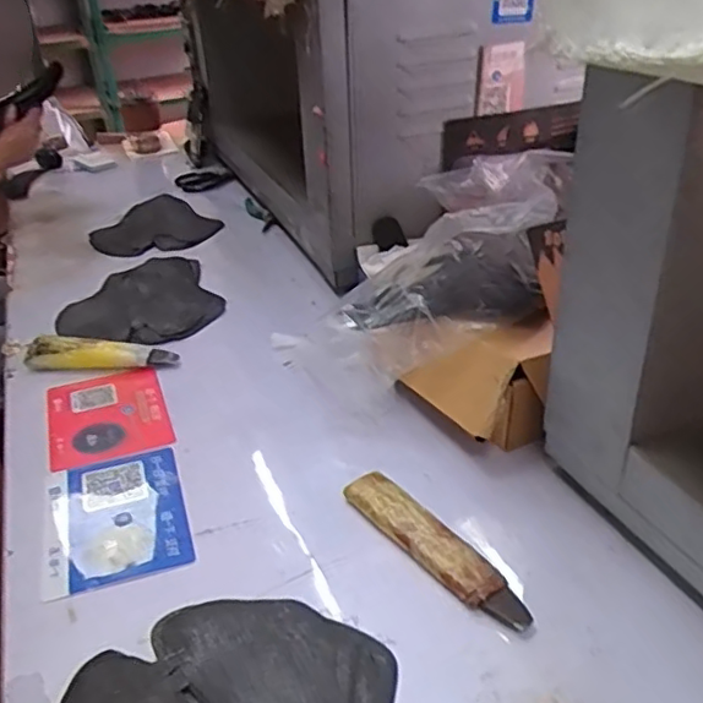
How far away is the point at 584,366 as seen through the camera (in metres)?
0.554

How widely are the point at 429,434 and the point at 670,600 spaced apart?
0.263 metres

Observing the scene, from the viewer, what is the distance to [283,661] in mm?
467

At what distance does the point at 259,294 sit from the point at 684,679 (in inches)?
27.66

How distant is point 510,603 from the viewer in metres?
0.505

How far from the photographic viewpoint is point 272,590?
20.94 inches

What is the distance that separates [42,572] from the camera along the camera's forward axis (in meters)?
0.557

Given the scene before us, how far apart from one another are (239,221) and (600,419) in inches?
33.51

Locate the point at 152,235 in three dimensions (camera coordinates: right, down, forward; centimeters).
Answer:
(-32.2, -18.7, 114.6)

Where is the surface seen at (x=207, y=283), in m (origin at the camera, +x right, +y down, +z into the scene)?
(-0.209, -0.098, 1.026)

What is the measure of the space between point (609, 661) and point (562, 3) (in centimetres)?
41.4

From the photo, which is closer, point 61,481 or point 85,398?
point 61,481

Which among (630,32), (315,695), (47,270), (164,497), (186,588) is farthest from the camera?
(47,270)

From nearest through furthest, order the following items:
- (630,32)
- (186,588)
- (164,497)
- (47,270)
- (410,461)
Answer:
1. (630,32)
2. (186,588)
3. (164,497)
4. (410,461)
5. (47,270)

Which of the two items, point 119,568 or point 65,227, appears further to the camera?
point 65,227

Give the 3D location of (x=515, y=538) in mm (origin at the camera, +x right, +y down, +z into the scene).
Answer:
(137, 157, 599)

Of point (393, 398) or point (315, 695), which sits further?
point (393, 398)

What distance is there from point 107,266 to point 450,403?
0.682 meters

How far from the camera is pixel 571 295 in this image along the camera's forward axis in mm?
563

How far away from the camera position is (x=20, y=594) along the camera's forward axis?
541 mm

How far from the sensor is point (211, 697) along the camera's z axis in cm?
45.0

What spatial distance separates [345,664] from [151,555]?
0.629ft

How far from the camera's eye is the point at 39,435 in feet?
2.342
